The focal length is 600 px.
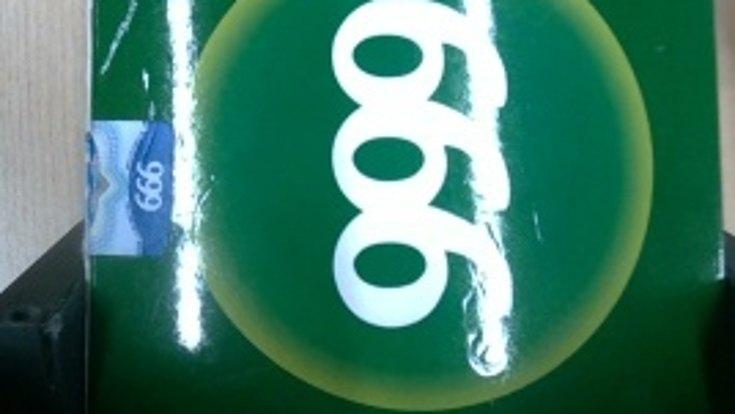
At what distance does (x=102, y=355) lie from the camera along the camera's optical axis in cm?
7.2

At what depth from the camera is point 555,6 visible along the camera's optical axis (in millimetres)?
76

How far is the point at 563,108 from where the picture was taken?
0.08 metres

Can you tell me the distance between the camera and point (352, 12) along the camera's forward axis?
0.07m

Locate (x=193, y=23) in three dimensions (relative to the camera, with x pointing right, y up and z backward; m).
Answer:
(-0.022, 0.023, -0.073)

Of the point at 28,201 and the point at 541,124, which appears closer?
the point at 541,124

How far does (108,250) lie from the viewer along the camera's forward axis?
72mm

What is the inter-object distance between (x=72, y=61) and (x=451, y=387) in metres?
0.13

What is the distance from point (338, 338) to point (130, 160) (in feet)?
0.11

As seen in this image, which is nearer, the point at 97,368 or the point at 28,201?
the point at 97,368

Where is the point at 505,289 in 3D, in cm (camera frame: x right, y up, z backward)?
(1.7, -1.0, -7.5)

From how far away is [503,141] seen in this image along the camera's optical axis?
75mm

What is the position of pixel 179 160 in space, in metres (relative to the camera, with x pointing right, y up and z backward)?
(-0.023, 0.006, -0.073)

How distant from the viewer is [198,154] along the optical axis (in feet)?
0.24

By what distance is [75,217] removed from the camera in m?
0.15

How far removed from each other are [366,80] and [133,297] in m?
0.04

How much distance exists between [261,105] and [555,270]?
0.04 meters

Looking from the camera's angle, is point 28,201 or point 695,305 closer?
point 695,305

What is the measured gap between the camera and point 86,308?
0.07 meters

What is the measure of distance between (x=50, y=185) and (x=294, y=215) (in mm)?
101

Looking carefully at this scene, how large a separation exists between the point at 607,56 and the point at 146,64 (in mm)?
58
